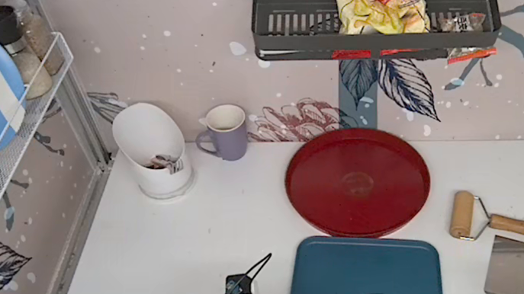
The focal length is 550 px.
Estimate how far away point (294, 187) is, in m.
1.18
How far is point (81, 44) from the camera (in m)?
1.08
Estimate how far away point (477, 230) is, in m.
1.09
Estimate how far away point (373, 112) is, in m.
1.23
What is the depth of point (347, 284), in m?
1.01
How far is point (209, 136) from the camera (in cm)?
116.1
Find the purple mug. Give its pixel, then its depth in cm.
(225, 135), 116.4 cm
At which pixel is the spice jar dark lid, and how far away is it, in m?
(5, 24), 0.802 m
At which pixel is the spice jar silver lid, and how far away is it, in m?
(37, 36), 0.869 m
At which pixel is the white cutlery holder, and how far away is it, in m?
(151, 135), 1.099 m
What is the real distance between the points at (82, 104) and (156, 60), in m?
0.20
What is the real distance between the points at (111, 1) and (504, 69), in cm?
78.0
